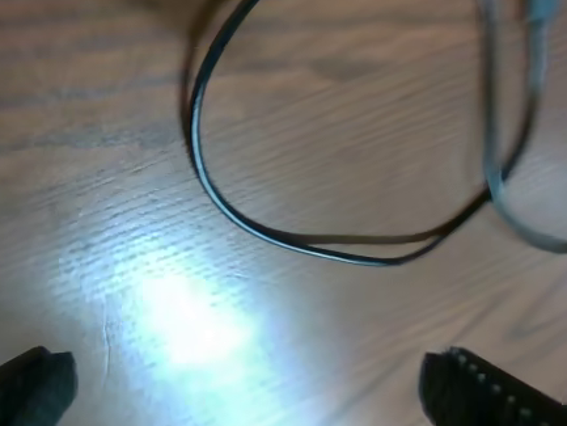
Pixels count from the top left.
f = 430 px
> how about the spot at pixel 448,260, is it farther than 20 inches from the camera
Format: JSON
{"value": false}
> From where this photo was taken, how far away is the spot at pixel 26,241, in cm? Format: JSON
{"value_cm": 15}
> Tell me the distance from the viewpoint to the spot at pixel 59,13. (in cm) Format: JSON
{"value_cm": 13}
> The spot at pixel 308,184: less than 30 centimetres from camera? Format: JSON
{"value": true}
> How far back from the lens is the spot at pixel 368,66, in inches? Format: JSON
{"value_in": 8}
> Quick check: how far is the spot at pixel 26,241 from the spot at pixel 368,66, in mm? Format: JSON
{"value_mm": 160}
